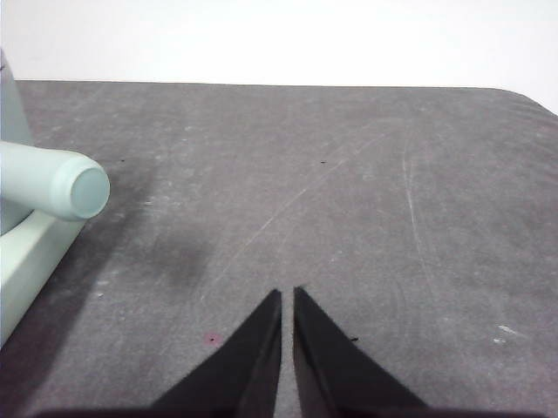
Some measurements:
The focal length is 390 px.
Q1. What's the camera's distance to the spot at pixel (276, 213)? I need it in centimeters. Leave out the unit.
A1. 36.4

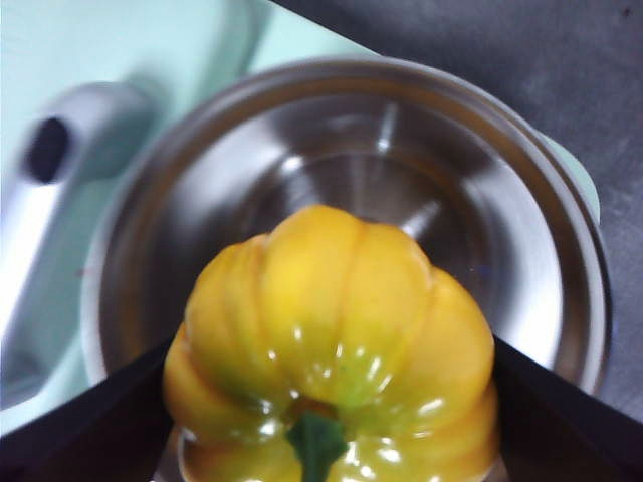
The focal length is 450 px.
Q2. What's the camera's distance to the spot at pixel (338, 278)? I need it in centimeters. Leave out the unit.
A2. 8.8

